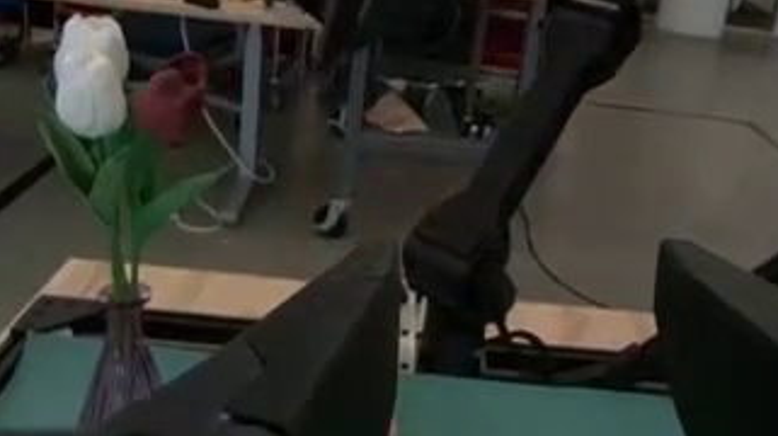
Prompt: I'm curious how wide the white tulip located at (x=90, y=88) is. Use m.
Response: around 0.034 meters

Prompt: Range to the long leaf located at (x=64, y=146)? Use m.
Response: around 0.445 meters

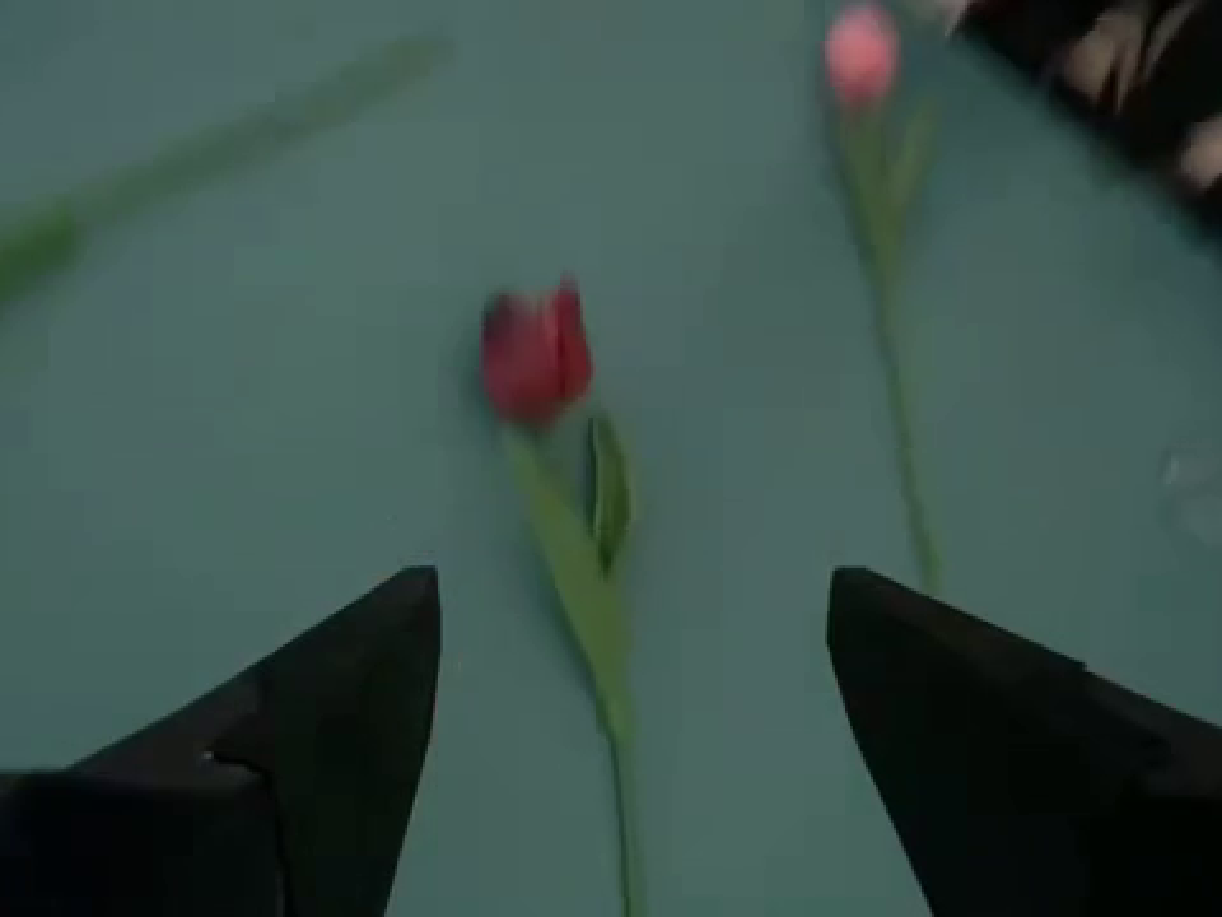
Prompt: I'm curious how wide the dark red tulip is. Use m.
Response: around 0.037 meters

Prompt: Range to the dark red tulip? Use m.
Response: around 0.278 meters

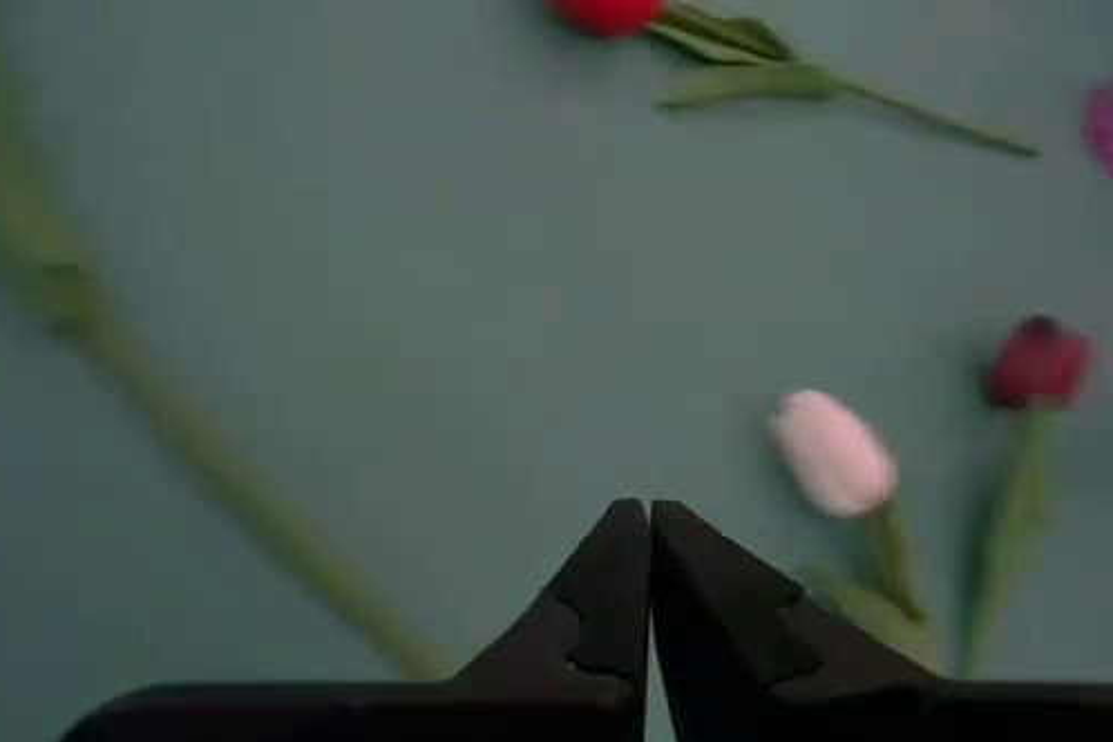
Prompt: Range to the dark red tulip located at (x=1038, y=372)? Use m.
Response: around 0.318 meters

